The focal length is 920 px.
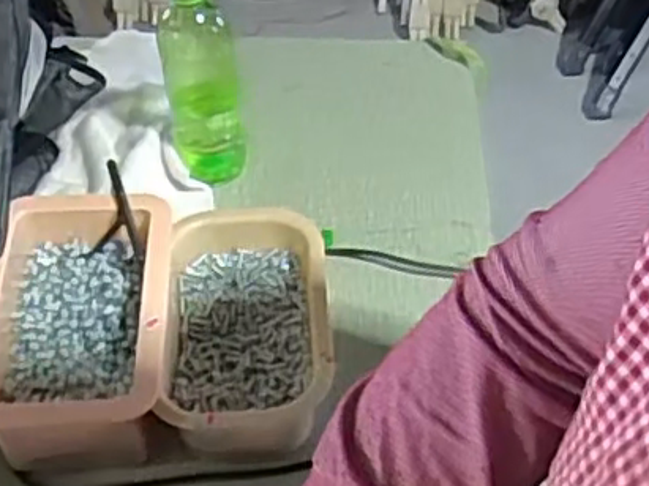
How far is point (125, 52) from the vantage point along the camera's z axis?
1.055 m

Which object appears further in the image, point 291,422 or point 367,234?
point 367,234

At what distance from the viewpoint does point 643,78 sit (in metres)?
2.328

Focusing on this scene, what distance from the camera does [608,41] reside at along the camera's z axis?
2.391 m

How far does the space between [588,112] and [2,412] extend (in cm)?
190.7

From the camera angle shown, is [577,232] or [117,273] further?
[117,273]

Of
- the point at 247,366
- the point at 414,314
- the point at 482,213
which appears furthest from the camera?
the point at 482,213

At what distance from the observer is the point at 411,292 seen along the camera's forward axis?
0.796 metres

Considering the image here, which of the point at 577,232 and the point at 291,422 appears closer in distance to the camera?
the point at 577,232

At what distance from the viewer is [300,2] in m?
2.622

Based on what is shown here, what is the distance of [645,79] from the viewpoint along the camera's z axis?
2.335 meters

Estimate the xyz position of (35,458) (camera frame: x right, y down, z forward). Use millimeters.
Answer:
(-207, 155, 665)

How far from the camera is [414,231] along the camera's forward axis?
0.854 metres

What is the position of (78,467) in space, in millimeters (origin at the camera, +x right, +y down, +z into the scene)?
(-180, 164, 675)

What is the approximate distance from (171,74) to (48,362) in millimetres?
300

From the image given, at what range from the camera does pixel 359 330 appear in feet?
2.524

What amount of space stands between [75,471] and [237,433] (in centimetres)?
13.3

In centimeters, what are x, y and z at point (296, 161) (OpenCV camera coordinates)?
(-2.8, -8.0, 90.8)

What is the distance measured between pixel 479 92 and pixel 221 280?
42.9cm

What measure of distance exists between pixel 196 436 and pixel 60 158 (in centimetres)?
37.6

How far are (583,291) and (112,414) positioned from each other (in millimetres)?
354

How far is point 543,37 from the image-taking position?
8.283 feet

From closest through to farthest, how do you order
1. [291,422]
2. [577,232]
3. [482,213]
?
[577,232], [291,422], [482,213]
